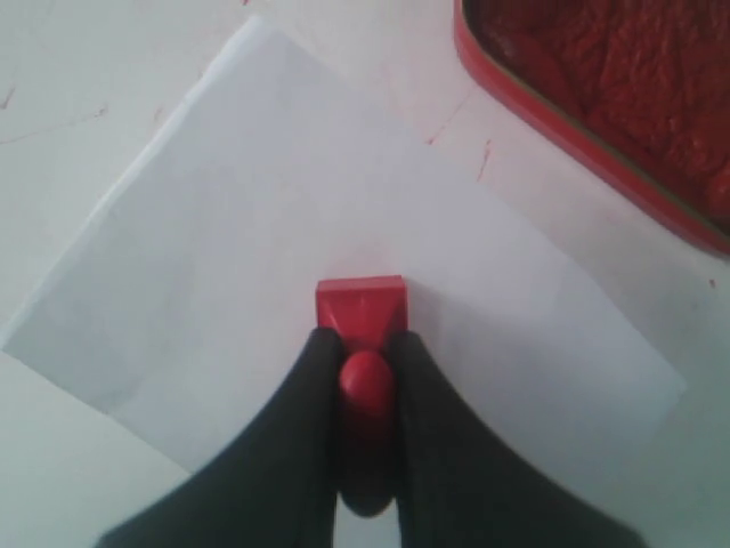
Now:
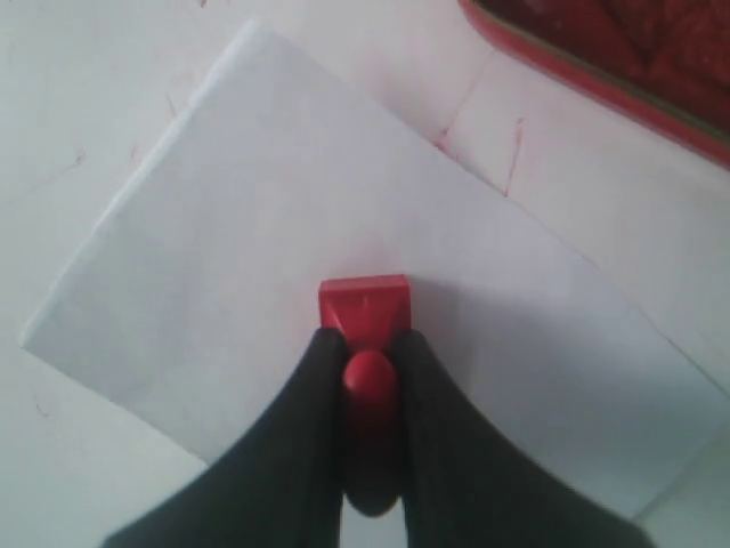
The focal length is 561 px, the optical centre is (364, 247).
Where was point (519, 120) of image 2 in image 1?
[488, 142]
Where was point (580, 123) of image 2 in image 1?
[531, 151]
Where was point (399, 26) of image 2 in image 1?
[407, 56]
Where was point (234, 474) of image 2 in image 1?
on the gripper
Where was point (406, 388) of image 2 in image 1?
on the gripper
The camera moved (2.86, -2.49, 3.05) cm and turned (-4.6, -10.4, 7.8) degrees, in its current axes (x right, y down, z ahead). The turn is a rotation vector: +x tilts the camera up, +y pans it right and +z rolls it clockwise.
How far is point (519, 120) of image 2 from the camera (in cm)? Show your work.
Same point in image 1: (488, 142)
Lens distortion: small
With the camera's turn undone = (488, 142) rotated by (4.6, 10.4, -7.8) degrees = (584, 62)
Disparity in x = 584 - 519 = 65 px
Pixels from centre = 584 - 364 = 220 px
Depth = (focal length * move right - pixels from centre * move ahead) / disparity = (561 * 2.86 - 220 * 3.05) / 65 = (1604.46 - 671) / 65 = 933.46 / 65 = 14.4 cm
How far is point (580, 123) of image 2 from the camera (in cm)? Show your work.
Same point in image 1: (531, 151)
Lens distortion: small
With the camera's turn undone = (531, 151) rotated by (4.6, 10.4, -7.8) degrees = (634, 64)
Disparity in y = 64 - 123 = -59 px
Pixels from centre = 64 - 247 = -183 px
Depth = (focal length * move down - pixels from centre * move ahead) / disparity = (561 * (-2.49) - (-183) * 3.05) / (-59) = (-1396.89 - (-558.15)) / (-59) = -838.74 / (-59) = 14.2 cm
